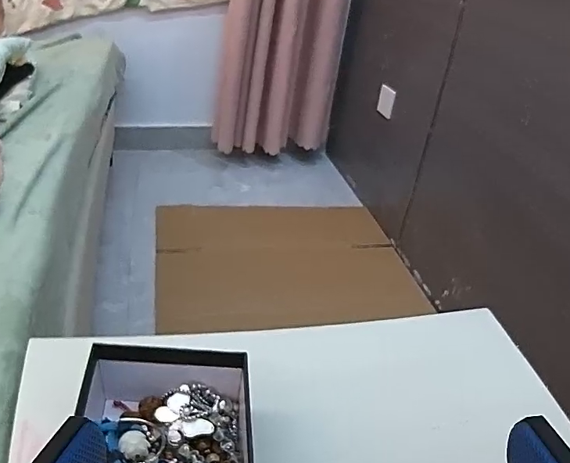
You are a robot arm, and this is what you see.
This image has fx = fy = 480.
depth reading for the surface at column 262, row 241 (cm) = 134
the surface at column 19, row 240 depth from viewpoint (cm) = 49
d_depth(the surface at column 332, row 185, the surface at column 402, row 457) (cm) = 139
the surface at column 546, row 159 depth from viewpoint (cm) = 80
